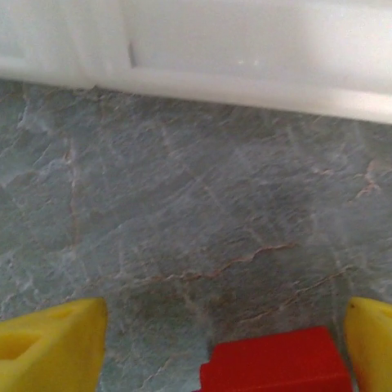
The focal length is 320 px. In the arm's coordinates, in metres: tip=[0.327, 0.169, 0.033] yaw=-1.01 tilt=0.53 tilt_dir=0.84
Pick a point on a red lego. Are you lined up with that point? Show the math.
Red lego: at (275, 370)
Going straight down, the gripper lands at: (234, 296)
Error right in the image ≈ 0.014 m
Error up in the image ≈ -0.016 m
Image right, in the arm's axes = (cos(yaw), sin(yaw)) = (cos(-1.01), sin(-1.01)) = (0.532, -0.847)
Image up, in the arm's axes = (-sin(yaw), cos(yaw)) = (0.847, 0.532)
Move = error right × image right + error up × image up = 0.014 × (0.532, -0.847) + (-0.016) × (0.847, 0.532) = (-0.006, -0.020) m
Target = tip + move = (0.327, 0.169) + (-0.006, -0.020) = (0.321, 0.149) m
Length of the move = √((-0.006)² + (-0.020)²) = 0.021 m
Lined up (within 0.02 m)? 0.021 ≥ 0.02, so no
